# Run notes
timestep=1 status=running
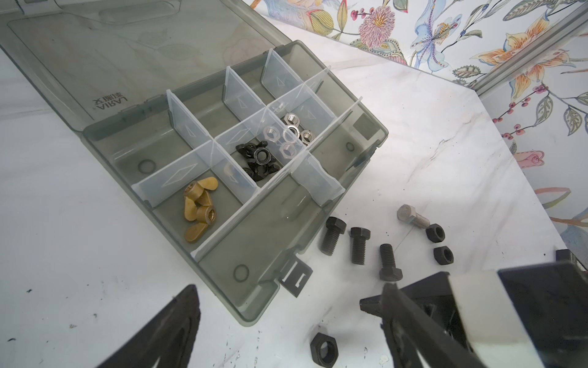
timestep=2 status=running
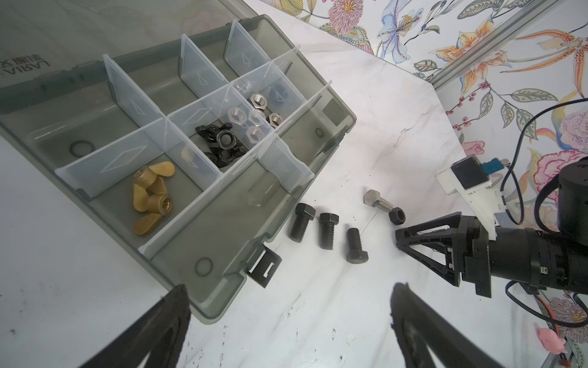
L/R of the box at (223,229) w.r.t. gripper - Left.
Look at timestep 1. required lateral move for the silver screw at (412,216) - Right.
